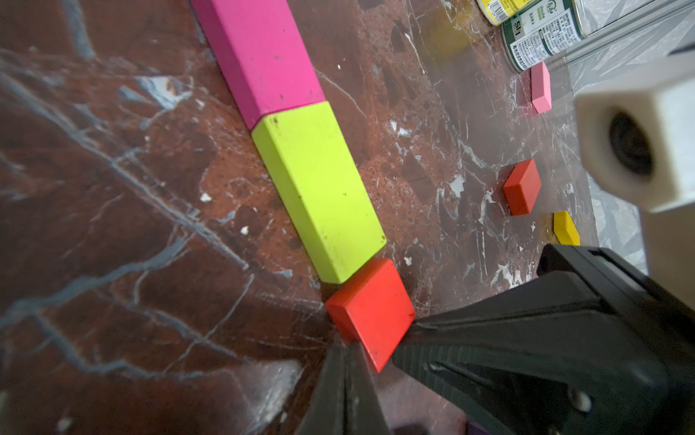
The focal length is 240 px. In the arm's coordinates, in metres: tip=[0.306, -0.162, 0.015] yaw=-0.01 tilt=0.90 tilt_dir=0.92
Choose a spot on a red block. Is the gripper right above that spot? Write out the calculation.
Red block: at (372, 312)
Spot straight below the gripper: (336, 351)
Error right in the picture ≈ 0.006 m
Error up in the picture ≈ 0.015 m
Picture right, in the arm's axes = (cos(yaw), sin(yaw)) = (cos(-0.01), sin(-0.01)) = (1.000, -0.010)
Picture up, in the arm's axes = (-sin(yaw), cos(yaw)) = (0.010, 1.000)
Move = error right × picture right + error up × picture up = 0.006 × (1.000, -0.010) + 0.015 × (0.010, 1.000) = (0.006, 0.015) m
New position = tip + move = (0.306, -0.162) + (0.006, 0.015) = (0.312, -0.147) m
Distance to move = √(0.006² + 0.015²) = 0.016 m
Lined up (within 0.02 m)? 0.016 < 0.02, so yes
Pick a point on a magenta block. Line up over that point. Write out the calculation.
Magenta block: at (263, 52)
Spot straight below the gripper: (336, 351)
Error right in the picture ≈ -0.043 m
Error up in the picture ≈ 0.097 m
Picture right, in the arm's axes = (cos(yaw), sin(yaw)) = (cos(-0.01), sin(-0.01)) = (1.000, -0.010)
Picture up, in the arm's axes = (-sin(yaw), cos(yaw)) = (0.010, 1.000)
Move = error right × picture right + error up × picture up = -0.043 × (1.000, -0.010) + 0.097 × (0.010, 1.000) = (-0.042, 0.097) m
New position = tip + move = (0.306, -0.162) + (-0.042, 0.097) = (0.264, -0.065) m
Distance to move = √((-0.042)² + 0.097²) = 0.106 m
Lined up already (within 0.02 m)? 0.106 ≥ 0.02, so no
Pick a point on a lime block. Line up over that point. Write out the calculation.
Lime block: at (319, 188)
Spot straight below the gripper: (336, 351)
Error right in the picture ≈ -0.020 m
Error up in the picture ≈ 0.057 m
Picture right, in the arm's axes = (cos(yaw), sin(yaw)) = (cos(-0.01), sin(-0.01)) = (1.000, -0.010)
Picture up, in the arm's axes = (-sin(yaw), cos(yaw)) = (0.010, 1.000)
Move = error right × picture right + error up × picture up = -0.020 × (1.000, -0.010) + 0.057 × (0.010, 1.000) = (-0.019, 0.057) m
New position = tip + move = (0.306, -0.162) + (-0.019, 0.057) = (0.287, -0.105) m
Distance to move = √((-0.019)² + 0.057²) = 0.060 m
Lined up already (within 0.02 m)? 0.060 ≥ 0.02, so no
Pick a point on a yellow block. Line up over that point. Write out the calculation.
Yellow block: at (565, 227)
Spot straight below the gripper: (336, 351)
Error right in the picture ≈ 0.340 m
Error up in the picture ≈ 0.079 m
Picture right, in the arm's axes = (cos(yaw), sin(yaw)) = (cos(-0.01), sin(-0.01)) = (1.000, -0.010)
Picture up, in the arm's axes = (-sin(yaw), cos(yaw)) = (0.010, 1.000)
Move = error right × picture right + error up × picture up = 0.340 × (1.000, -0.010) + 0.079 × (0.010, 1.000) = (0.341, 0.076) m
New position = tip + move = (0.306, -0.162) + (0.341, 0.076) = (0.647, -0.086) m
Distance to move = √(0.341² + 0.076²) = 0.349 m
Lined up already (within 0.02 m)? 0.349 ≥ 0.02, so no
